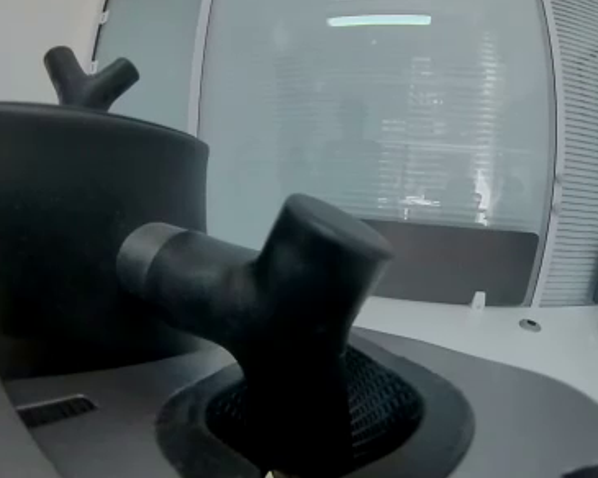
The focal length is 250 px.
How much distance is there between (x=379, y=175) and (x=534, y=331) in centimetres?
65.5

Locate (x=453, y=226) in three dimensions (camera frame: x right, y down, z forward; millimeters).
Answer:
(446, -27, 638)

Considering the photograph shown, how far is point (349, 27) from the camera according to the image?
61.4 centimetres

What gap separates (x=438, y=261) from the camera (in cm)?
67.9

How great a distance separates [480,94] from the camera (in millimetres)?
540

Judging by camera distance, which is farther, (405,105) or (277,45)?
(277,45)

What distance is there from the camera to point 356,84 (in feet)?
2.171

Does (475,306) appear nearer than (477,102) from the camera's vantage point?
No

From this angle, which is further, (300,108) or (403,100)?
(300,108)

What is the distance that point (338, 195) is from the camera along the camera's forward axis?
0.772 meters

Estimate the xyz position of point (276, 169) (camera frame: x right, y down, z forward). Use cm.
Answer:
(-8.1, -23.6, 82.1)

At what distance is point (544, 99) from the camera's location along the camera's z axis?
464mm

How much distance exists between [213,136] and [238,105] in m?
0.153

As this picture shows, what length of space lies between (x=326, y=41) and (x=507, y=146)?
665mm

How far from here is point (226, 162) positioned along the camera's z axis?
34.52 inches

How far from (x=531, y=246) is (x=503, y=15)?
2.455 feet

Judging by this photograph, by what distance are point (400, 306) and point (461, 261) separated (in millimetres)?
232

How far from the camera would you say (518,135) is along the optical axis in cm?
53.0

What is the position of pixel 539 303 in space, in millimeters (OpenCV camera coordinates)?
(791, 246, 607)

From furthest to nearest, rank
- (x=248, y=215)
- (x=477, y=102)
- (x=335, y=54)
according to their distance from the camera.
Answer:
(x=248, y=215) → (x=335, y=54) → (x=477, y=102)

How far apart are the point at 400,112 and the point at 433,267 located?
0.487 m

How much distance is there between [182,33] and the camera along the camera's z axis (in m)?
0.819

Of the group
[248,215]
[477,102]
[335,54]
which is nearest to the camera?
[477,102]
